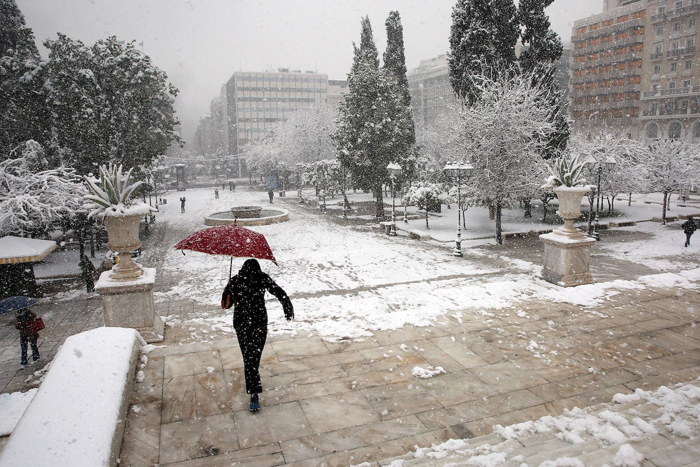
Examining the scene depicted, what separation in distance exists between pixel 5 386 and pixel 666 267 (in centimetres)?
1703

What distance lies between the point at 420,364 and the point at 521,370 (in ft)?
4.14

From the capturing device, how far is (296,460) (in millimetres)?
3633

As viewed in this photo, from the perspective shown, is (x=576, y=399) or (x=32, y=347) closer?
(x=576, y=399)

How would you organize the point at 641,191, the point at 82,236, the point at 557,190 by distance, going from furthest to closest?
the point at 641,191, the point at 82,236, the point at 557,190

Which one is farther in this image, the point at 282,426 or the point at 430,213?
the point at 430,213

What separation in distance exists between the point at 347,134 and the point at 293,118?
91.7 ft

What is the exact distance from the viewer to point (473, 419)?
4258 millimetres

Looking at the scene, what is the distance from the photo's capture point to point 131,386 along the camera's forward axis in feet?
15.6

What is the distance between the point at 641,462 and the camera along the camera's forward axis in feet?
10.9

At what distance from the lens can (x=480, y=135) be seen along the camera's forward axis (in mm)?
18562

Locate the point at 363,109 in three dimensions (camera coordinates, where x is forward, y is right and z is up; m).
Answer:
(24.47, 0.80, 7.36)

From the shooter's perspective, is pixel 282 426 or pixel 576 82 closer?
pixel 282 426

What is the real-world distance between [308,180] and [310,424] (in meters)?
31.2

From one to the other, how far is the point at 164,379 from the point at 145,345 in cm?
123

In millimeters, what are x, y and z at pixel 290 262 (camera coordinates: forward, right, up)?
(15102, -2193, -1055)

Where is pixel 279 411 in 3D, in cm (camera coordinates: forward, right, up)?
(439, -75, -189)

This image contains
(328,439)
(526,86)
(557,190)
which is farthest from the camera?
(526,86)

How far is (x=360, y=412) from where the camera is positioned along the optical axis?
4.37 meters

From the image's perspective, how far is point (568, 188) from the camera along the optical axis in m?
9.12

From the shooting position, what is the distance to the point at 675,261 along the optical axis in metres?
13.8

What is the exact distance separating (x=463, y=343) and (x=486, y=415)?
5.89ft

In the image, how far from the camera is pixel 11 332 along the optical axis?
9.62 metres
